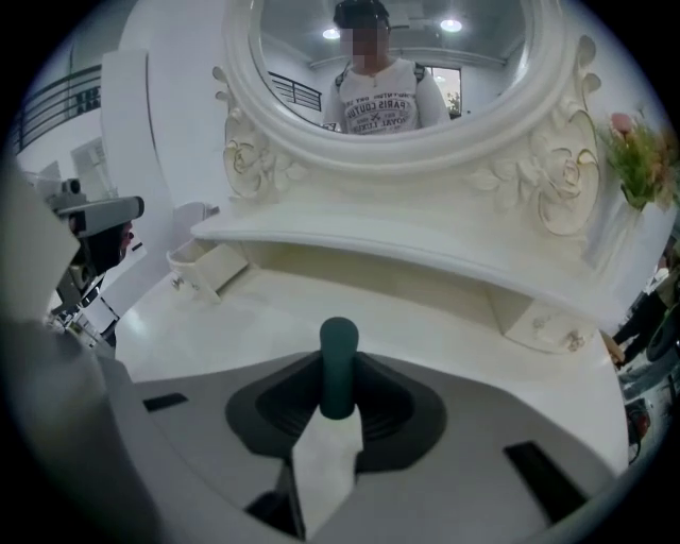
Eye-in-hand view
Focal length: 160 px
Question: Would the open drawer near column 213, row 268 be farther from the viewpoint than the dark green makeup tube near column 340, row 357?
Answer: Yep

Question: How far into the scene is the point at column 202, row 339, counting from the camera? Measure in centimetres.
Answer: Around 16.9cm.

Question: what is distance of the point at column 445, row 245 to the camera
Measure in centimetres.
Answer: About 12.7cm from the camera.

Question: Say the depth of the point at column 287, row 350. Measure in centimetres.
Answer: It's about 16.1cm away.

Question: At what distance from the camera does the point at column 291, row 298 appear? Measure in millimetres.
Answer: Estimated at 219mm.

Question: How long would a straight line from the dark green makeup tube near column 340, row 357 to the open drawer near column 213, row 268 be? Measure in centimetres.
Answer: I'd say 23.4cm.

